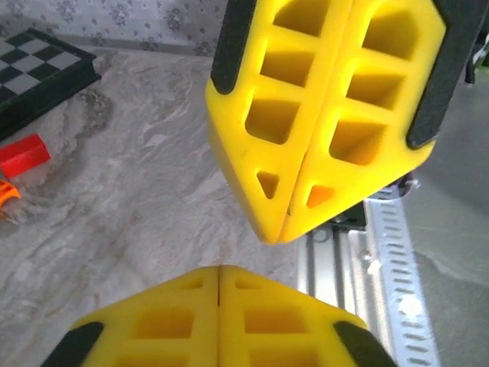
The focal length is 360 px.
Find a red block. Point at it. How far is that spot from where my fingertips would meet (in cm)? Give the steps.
Where the fingertips would meet: at (217, 287), depth: about 9.3 cm
Red block: at (26, 153), depth: about 46.3 cm
Ahead = object depth - fingertip depth = 46.3 - 9.3 = 37.0 cm
Right of the fingertips: about -24.3 cm
Down from the fingertips: about -3.3 cm
Straight-line distance = sqrt(ahead^2 + right^2 + down^2) = sqrt(37.0^2 + (-24.3)^2 + (-3.3)^2) = 44.4 cm
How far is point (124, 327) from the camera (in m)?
0.06
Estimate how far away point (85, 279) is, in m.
0.38
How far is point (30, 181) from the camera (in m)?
0.47
